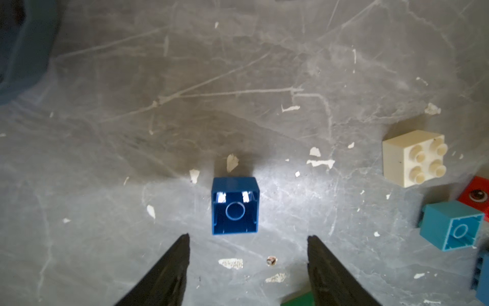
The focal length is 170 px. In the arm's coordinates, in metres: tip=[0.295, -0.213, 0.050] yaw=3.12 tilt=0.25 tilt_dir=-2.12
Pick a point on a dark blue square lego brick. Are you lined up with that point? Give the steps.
Dark blue square lego brick: pixel (235, 194)
Spot straight below the gripper: (241, 217)
Error right in the picture ≈ -0.004 m
Error up in the picture ≈ 0.017 m
Picture right, in the arm's axes = (cos(yaw), sin(yaw)) = (cos(3.12), sin(3.12)) = (-1.000, 0.022)
Picture up, in the arm's axes = (-sin(yaw), cos(yaw)) = (-0.022, -1.000)
Move = error right × picture right + error up × picture up = -0.004 × (-1.000, 0.022) + 0.017 × (-0.022, -1.000) = (0.004, -0.017) m
New position = tip + move = (0.295, -0.213) + (0.004, -0.017) = (0.299, -0.230) m
Distance to move = √(0.004² + (-0.017)²) = 0.017 m
Lined up (within 0.02 m)? 0.017 < 0.02, so yes
